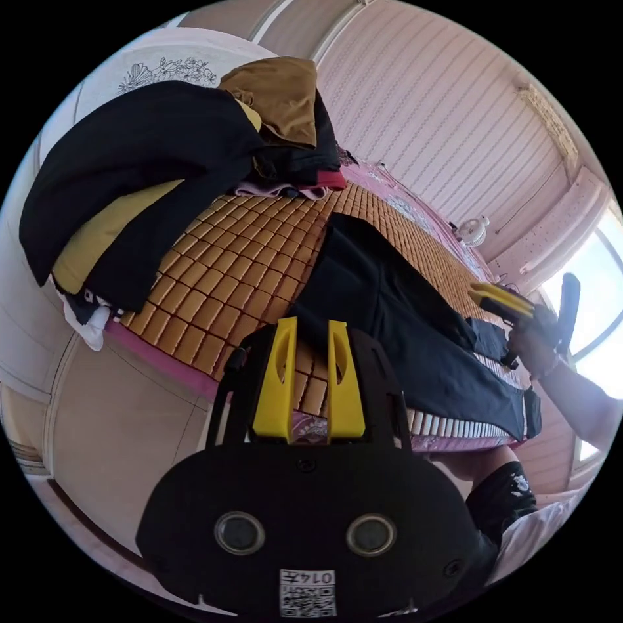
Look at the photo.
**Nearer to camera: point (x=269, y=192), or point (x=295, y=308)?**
point (x=295, y=308)

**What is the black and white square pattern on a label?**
A QR code

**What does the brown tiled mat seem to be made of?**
It seems to be made of bamboo or wood pieces.

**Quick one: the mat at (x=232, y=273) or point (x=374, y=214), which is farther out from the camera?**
point (x=374, y=214)

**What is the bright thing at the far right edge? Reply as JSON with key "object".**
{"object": "window"}

